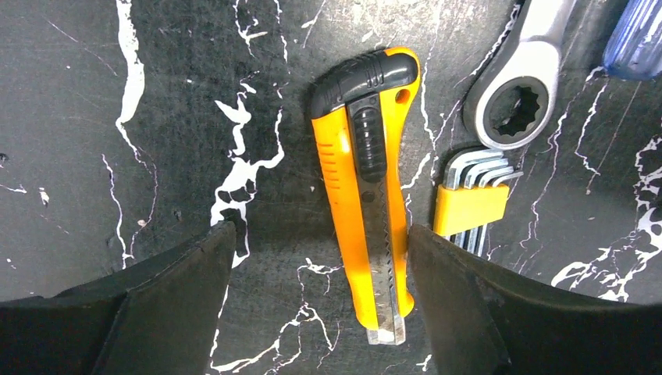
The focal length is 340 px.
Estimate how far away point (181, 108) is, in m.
0.124
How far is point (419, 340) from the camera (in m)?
0.199
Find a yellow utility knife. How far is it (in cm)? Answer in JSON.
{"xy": [364, 94], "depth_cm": 11.3}
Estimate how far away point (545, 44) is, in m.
0.118
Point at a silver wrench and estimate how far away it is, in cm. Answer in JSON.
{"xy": [524, 66], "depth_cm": 12.0}
